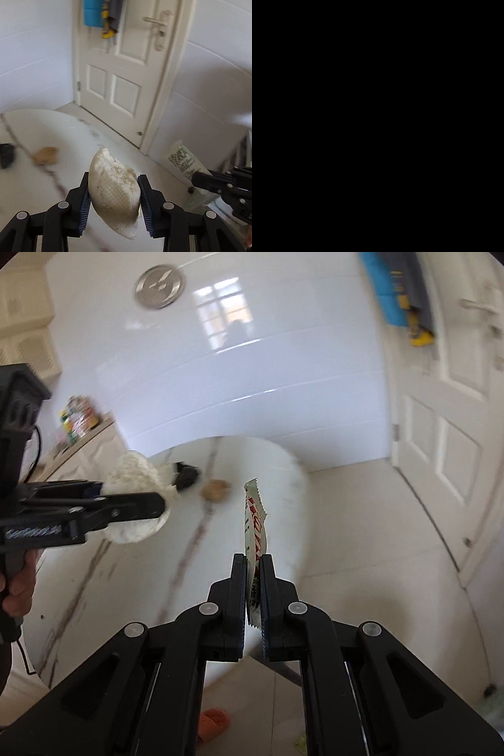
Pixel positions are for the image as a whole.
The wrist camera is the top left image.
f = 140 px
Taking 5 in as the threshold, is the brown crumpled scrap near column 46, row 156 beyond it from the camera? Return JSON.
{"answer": true}

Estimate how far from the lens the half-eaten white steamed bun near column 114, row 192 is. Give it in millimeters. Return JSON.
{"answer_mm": 96}

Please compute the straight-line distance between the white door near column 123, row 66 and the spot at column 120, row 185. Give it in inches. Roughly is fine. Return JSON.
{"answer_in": 38}

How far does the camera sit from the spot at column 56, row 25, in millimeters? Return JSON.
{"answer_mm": 974}

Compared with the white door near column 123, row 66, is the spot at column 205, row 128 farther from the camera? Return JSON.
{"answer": false}

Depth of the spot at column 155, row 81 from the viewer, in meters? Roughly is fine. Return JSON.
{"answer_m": 0.85}

